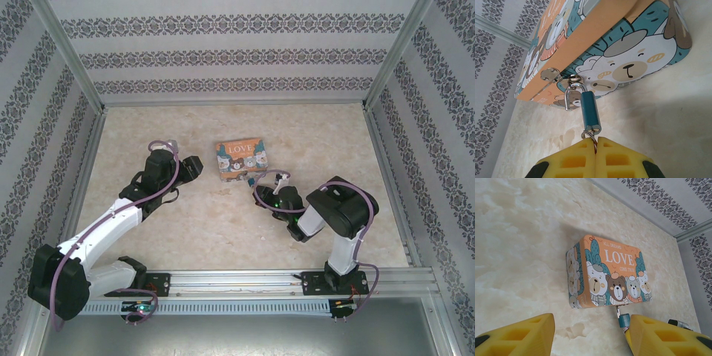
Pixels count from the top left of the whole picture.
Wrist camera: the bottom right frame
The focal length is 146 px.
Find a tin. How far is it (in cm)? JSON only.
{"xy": [608, 270], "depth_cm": 26.9}
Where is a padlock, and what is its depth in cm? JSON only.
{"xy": [624, 320], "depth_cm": 30.5}
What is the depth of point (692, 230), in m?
0.740
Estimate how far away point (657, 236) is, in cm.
62.5
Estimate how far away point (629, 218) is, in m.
0.528
